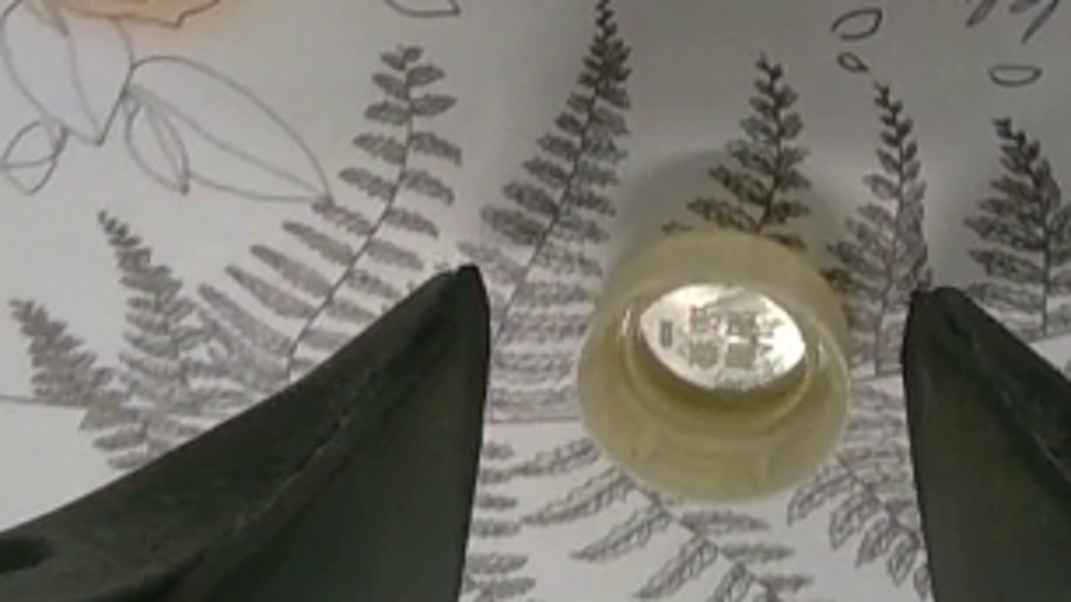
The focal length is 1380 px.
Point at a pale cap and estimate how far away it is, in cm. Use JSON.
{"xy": [712, 351], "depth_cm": 15.6}
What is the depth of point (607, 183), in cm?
15.2
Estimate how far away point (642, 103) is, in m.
0.148
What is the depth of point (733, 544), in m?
0.172
